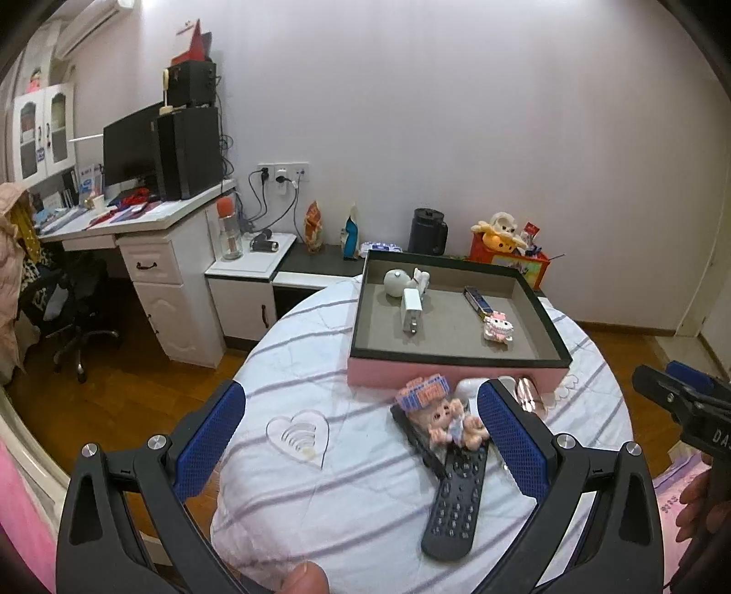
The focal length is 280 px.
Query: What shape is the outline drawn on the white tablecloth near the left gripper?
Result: It is shaped like a heart.
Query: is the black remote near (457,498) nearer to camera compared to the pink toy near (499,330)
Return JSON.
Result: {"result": true}
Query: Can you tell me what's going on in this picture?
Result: A gripper reaches toward a cloth-covered table with a shallow open box, small toys and a remote on it, in a room with a desk and computer against the wall.
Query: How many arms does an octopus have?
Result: An octopus has eight arms.
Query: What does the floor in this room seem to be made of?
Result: The floor looks like it is made of brown wood.
